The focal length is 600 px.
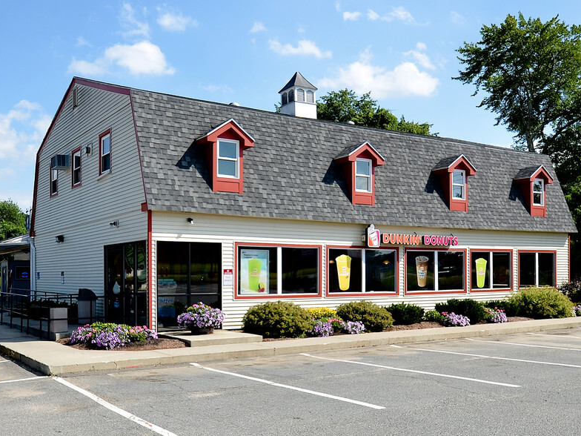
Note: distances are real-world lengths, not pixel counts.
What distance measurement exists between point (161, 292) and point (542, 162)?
20.2 m

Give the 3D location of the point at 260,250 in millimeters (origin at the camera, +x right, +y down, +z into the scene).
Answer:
(-948, 1017, 19011)

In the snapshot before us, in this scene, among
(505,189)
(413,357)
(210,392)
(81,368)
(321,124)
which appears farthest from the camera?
(505,189)

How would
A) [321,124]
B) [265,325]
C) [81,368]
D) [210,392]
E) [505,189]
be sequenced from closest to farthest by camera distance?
[210,392]
[81,368]
[265,325]
[321,124]
[505,189]

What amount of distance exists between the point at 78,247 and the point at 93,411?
48.5 feet

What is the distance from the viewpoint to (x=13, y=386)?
10.6 m

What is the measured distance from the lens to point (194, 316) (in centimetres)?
1630

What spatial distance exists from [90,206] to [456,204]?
541 inches

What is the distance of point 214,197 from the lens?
1780cm

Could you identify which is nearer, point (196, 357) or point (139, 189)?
point (196, 357)

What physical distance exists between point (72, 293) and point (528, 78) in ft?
117

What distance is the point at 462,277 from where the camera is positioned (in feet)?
78.0

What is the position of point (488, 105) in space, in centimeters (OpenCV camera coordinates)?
(1534, -869, 4671)

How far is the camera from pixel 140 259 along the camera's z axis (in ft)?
57.8

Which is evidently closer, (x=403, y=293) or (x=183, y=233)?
(x=183, y=233)

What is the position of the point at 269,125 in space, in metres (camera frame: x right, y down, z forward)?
(-0.72, -3.13, 20.45)

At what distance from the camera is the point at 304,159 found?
2066 cm

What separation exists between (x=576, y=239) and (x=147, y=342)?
28755mm

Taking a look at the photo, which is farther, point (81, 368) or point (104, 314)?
point (104, 314)

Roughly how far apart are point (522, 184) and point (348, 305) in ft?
38.8

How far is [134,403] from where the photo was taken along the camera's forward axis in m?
9.03

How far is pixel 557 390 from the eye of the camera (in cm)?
995

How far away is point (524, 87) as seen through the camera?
44597 millimetres
